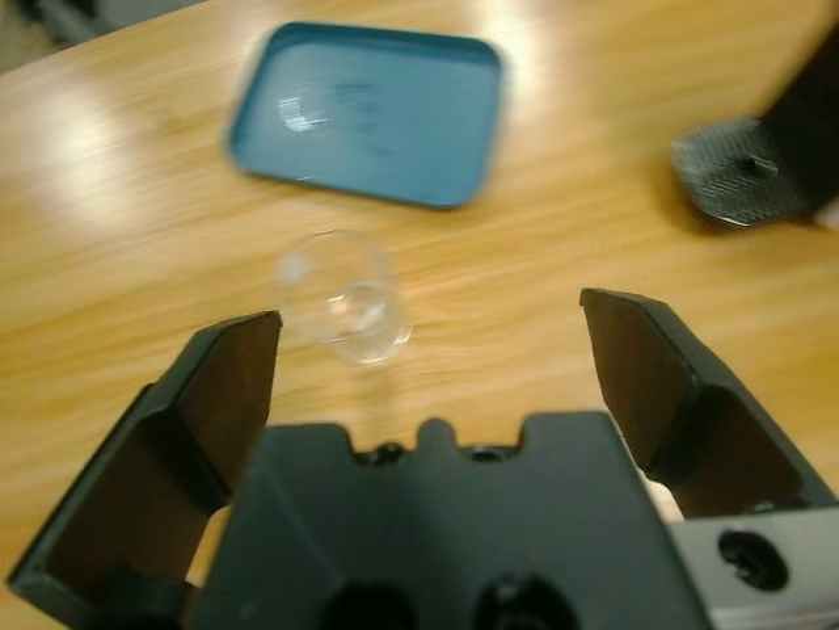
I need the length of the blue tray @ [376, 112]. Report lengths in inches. 9.3
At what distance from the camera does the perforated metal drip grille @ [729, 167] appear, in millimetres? 286
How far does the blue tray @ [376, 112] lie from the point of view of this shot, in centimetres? 35.5
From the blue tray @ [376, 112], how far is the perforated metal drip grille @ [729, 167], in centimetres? 29.1
